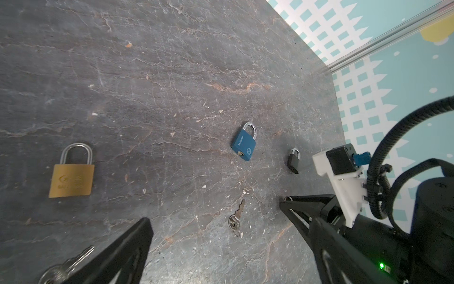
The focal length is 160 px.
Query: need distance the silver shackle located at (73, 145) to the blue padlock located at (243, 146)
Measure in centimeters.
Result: 19.6 cm or so.
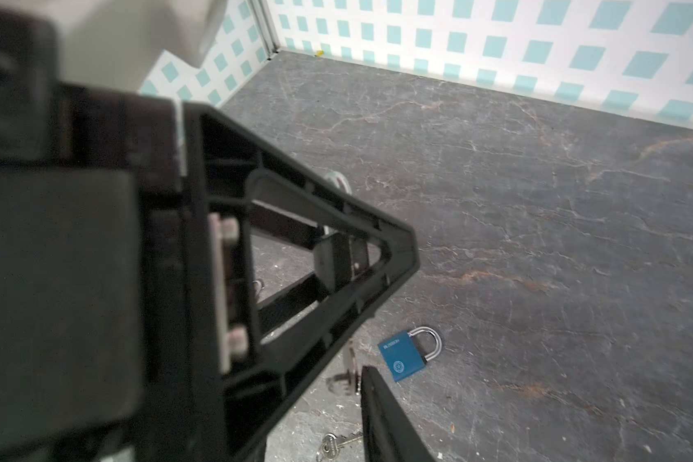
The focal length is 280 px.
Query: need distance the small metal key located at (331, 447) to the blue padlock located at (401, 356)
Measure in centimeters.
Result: 10.9 cm or so.
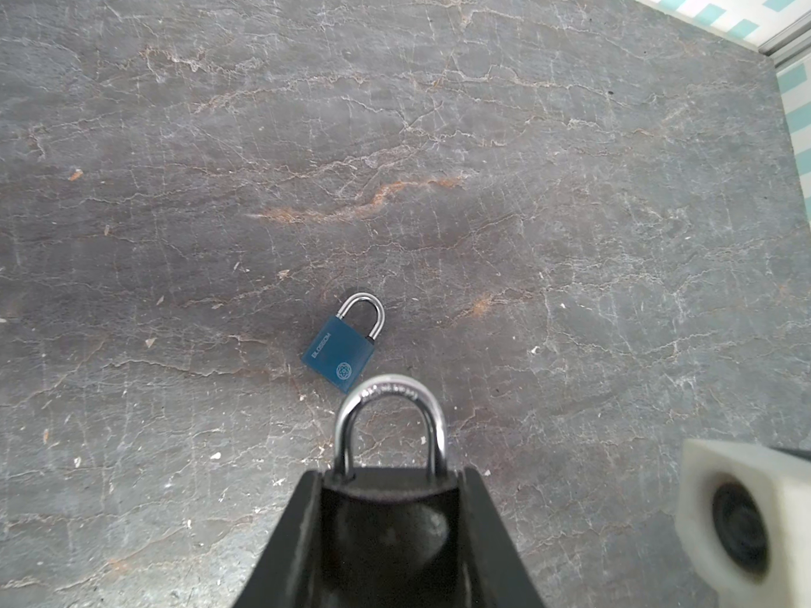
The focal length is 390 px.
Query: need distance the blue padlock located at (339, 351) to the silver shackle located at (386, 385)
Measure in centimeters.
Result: 17.2 cm or so.
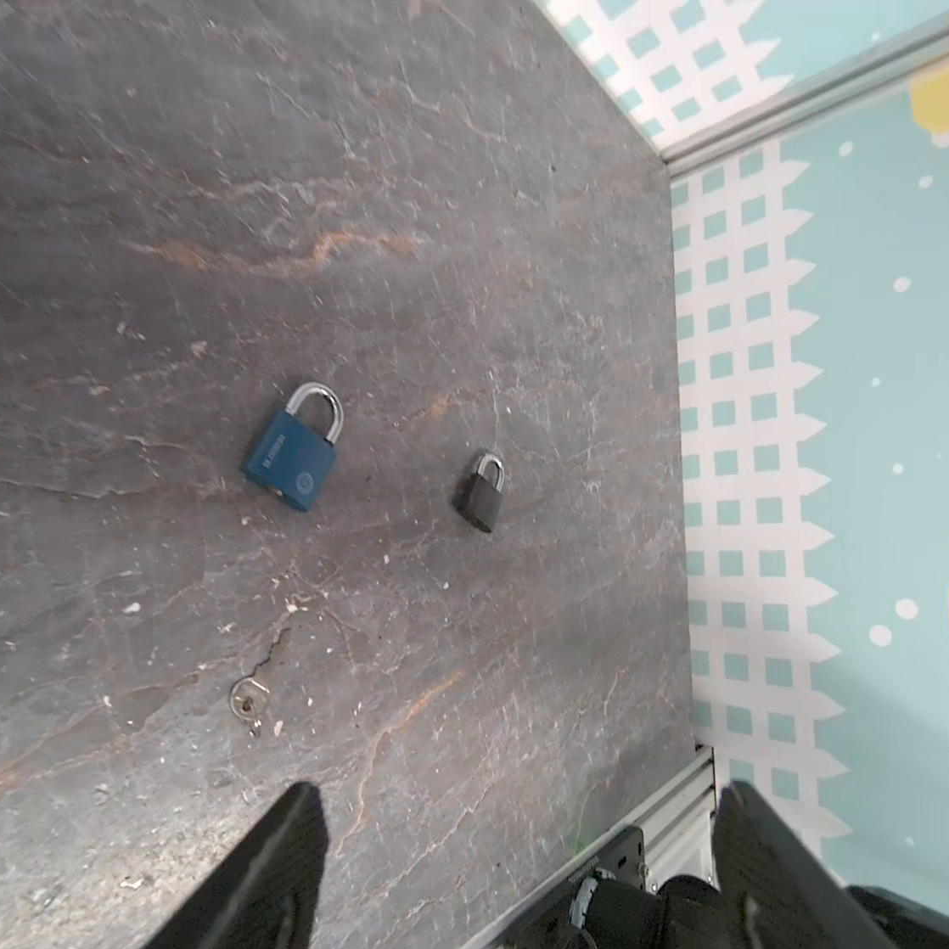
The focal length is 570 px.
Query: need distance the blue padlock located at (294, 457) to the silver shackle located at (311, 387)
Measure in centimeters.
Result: 4.0 cm or so.
